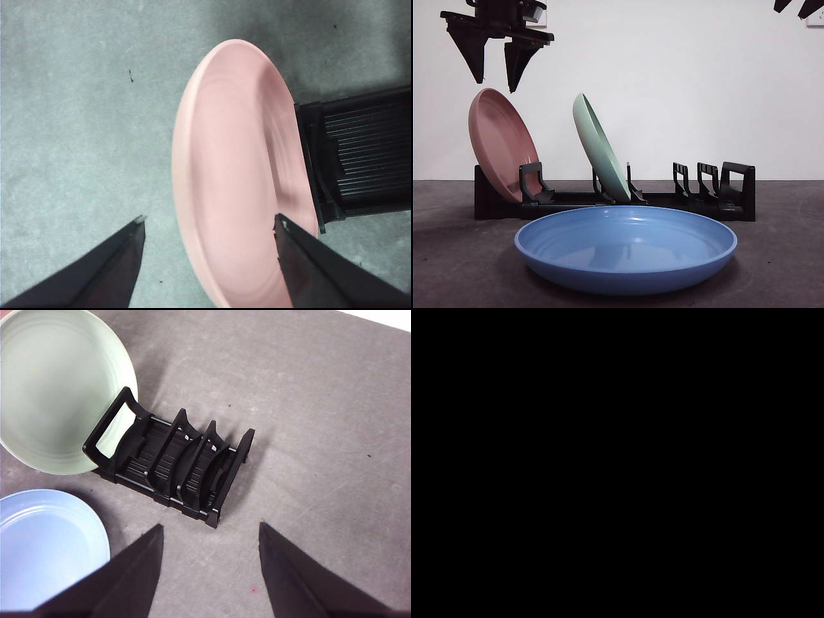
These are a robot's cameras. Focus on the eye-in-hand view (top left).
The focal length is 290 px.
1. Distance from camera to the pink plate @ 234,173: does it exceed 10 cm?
Yep.
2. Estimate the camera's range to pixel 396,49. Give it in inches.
11 in from the camera.
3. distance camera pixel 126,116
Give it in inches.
Depth: 14 in.
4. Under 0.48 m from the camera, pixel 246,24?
Yep.
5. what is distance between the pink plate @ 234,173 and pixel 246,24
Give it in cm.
~19 cm
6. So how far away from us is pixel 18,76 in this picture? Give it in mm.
402 mm.
